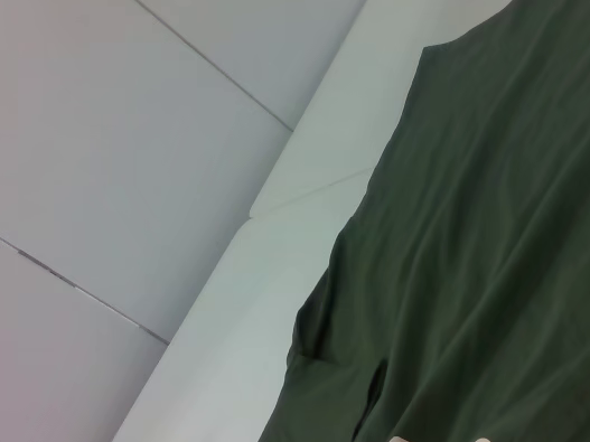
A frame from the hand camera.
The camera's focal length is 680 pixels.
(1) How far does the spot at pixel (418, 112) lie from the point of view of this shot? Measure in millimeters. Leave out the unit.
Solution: 711
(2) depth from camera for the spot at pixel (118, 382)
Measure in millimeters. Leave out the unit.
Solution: 971
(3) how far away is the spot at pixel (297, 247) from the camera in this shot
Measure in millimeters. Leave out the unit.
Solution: 767
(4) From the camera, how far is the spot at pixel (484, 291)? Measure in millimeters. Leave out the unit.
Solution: 428
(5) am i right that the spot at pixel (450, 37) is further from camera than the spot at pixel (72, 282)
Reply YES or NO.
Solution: NO
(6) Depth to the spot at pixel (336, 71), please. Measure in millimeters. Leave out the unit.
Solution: 1119
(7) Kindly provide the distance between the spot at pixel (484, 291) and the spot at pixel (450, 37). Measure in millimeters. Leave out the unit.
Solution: 438
